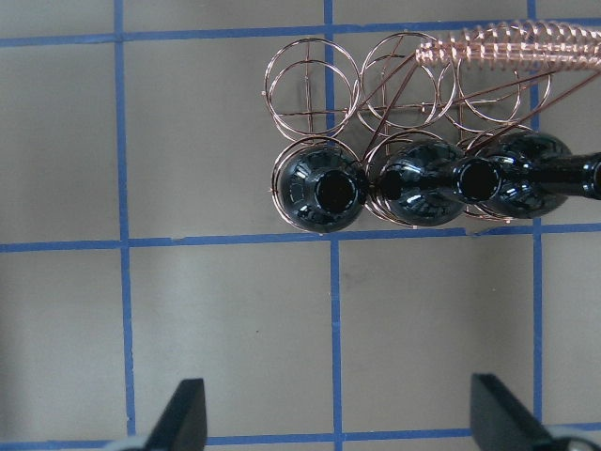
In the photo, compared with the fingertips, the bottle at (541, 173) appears higher.
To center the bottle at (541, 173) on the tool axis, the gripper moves 0.16 m to the right and 0.08 m up.
